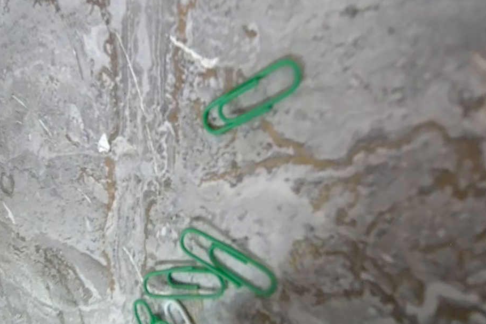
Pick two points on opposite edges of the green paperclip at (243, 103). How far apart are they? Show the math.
Actual size: about 2.8 cm
Edges: (205, 128), (300, 67)
Size in pixels = sqrt((300 - 205)^2 + (128 - 67)^2) = 113 px
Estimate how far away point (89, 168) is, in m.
0.130
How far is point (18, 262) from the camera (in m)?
0.175
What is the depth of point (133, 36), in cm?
10.7
